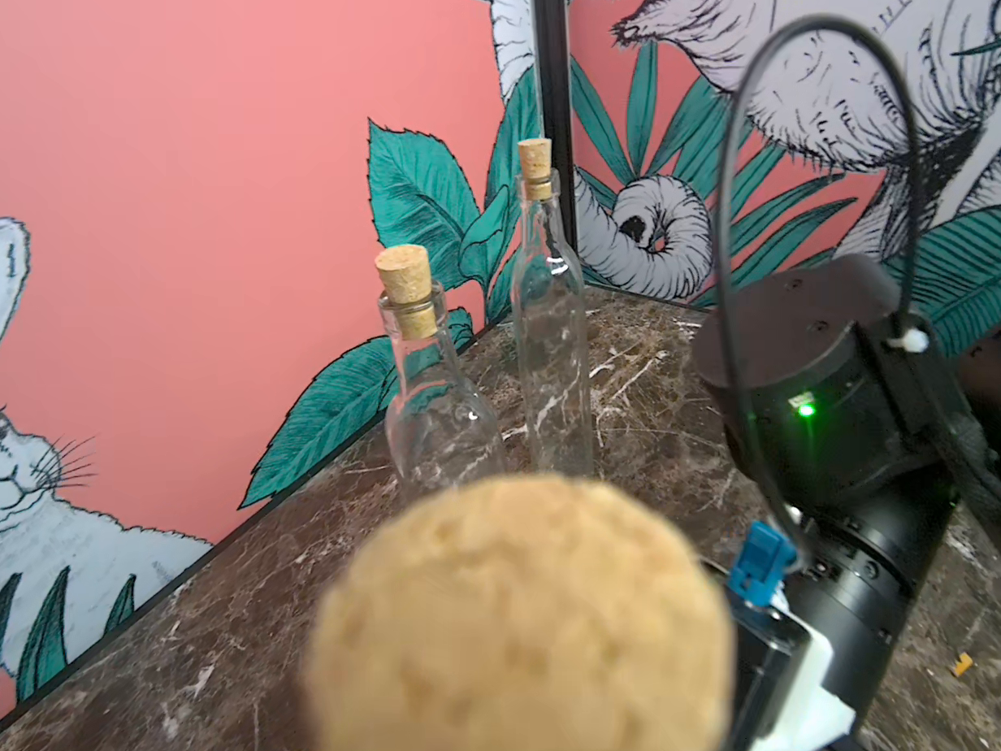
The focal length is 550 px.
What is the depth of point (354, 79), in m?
0.53
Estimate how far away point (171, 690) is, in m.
0.37
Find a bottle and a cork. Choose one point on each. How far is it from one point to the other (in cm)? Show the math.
Bottle: pixel (548, 272), depth ≈ 38.9 cm
Cork: pixel (536, 146), depth ≈ 35.7 cm
Offset across the image ≈ 7.4 cm
Depth offset = 38.9 - 35.7 = 3.2 cm
Straight-line distance = √(offset across the image² + depth offset²) = √(7.4² + 3.2²) = 8.1 cm
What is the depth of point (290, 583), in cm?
43.2
